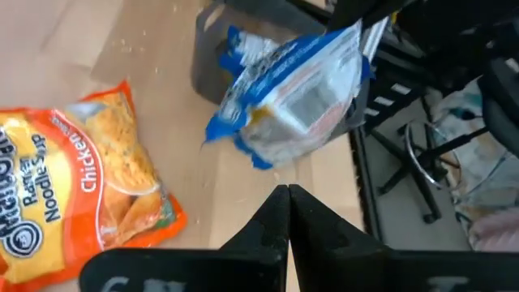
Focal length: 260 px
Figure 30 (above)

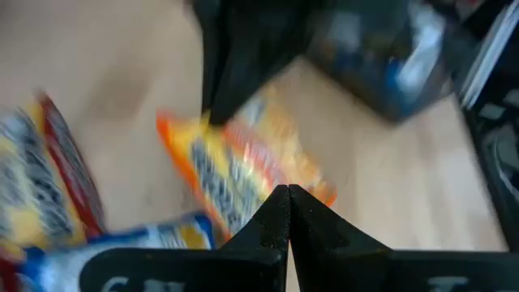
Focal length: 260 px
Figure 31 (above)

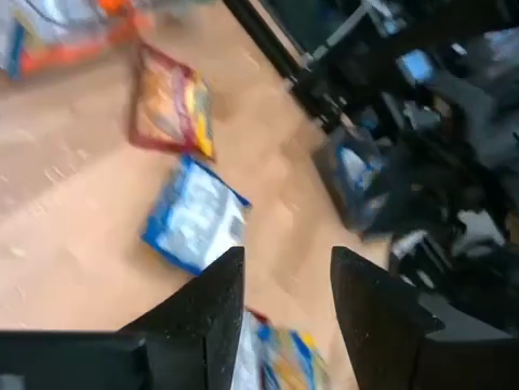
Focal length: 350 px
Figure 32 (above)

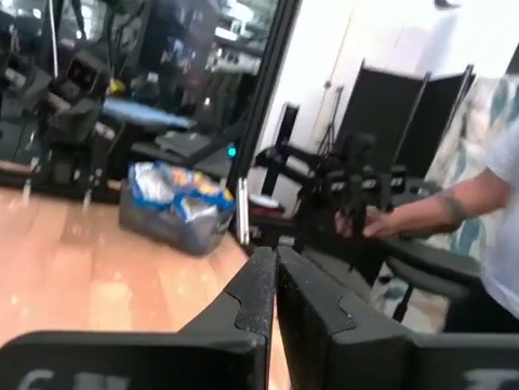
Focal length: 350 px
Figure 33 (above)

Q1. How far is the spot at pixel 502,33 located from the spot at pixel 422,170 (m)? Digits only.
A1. 1.284

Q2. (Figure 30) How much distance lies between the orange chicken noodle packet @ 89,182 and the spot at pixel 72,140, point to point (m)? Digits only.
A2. 0.037

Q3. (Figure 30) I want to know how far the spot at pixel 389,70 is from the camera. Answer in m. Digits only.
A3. 0.506

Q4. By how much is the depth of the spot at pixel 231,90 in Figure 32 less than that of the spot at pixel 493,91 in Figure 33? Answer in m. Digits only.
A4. 1.645

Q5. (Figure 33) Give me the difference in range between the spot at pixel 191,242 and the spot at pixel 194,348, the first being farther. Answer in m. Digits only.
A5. 0.559

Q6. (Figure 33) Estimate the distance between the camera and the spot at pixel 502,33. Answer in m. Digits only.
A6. 2.806

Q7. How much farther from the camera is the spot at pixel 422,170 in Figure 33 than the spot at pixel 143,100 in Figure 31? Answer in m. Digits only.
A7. 2.341

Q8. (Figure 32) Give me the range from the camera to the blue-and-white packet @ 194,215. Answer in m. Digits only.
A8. 0.373

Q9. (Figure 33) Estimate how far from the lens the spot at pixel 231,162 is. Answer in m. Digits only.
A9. 0.821

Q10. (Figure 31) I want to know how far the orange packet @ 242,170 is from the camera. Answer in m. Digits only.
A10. 0.196

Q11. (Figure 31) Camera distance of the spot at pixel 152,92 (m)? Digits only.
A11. 0.269

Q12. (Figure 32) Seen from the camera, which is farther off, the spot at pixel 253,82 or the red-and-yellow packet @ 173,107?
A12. spot at pixel 253,82

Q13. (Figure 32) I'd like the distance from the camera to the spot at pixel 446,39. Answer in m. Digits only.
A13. 0.555

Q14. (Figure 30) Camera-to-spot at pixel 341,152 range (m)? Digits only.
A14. 0.361

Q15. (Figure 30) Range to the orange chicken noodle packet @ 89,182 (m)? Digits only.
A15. 0.187

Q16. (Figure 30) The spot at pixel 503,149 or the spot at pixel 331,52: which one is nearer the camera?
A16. spot at pixel 331,52

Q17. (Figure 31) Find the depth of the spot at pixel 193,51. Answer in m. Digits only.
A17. 0.310

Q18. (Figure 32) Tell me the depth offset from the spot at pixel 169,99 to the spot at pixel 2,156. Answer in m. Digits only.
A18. -0.139

